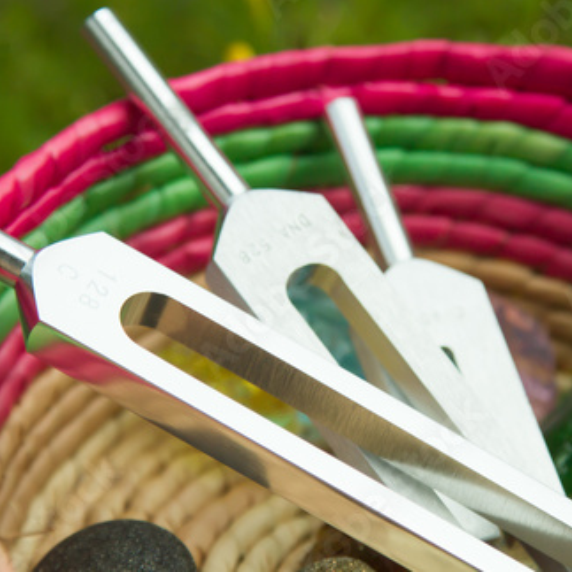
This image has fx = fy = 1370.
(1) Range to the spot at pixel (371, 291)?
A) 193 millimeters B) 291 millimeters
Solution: B
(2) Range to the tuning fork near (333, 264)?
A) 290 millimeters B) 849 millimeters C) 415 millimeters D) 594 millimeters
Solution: A
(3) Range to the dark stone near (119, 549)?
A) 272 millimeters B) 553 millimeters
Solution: A
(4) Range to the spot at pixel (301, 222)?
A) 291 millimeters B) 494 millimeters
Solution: A
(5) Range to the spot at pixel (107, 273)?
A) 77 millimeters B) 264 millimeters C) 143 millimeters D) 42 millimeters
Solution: B
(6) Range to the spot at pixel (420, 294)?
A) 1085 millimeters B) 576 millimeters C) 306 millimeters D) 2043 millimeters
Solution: C
